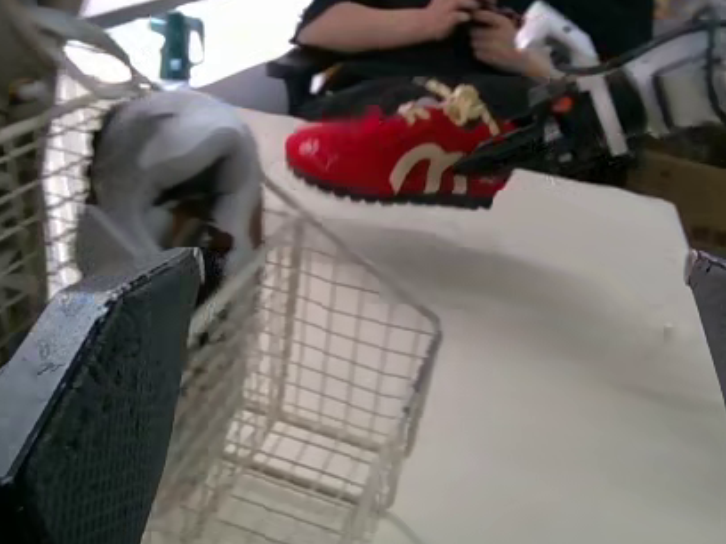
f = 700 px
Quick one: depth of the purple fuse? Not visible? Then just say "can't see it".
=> can't see it
Which of these is closer to the viewer: point column 664, row 73 or point column 89, row 299?
=> Point column 89, row 299.
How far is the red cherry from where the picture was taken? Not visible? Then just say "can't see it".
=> can't see it
